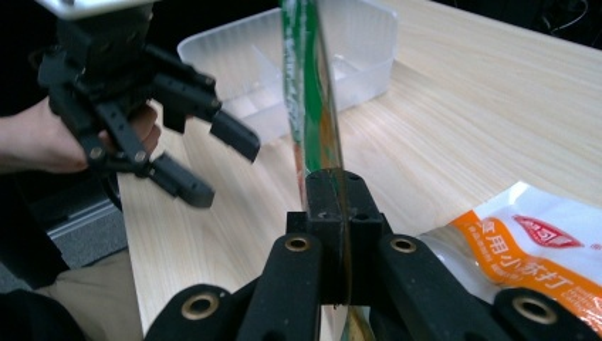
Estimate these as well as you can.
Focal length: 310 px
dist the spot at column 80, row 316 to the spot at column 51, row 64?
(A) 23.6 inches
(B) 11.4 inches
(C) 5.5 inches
(B) 11.4 inches
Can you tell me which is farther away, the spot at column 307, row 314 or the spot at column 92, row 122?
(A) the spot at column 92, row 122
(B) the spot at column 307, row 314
(A) the spot at column 92, row 122
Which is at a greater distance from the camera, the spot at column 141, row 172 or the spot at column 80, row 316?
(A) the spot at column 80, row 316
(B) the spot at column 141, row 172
(A) the spot at column 80, row 316
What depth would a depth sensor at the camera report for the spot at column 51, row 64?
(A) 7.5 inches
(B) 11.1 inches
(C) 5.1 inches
(A) 7.5 inches
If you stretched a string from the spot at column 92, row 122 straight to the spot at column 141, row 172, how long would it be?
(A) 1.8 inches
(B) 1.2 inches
(A) 1.8 inches
